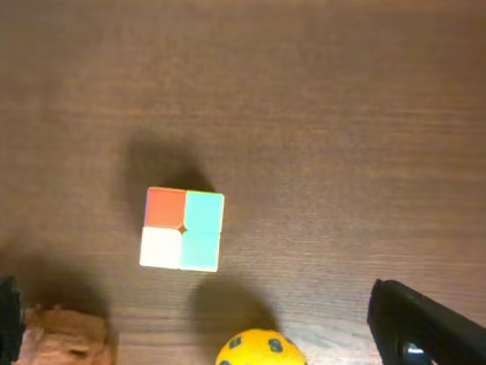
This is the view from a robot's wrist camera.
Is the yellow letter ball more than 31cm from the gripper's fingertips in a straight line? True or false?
False.
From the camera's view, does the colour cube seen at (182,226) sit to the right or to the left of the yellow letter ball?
Left.
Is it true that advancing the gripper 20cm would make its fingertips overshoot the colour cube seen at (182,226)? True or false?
True.
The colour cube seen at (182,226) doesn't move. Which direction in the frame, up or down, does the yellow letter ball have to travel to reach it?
Up.
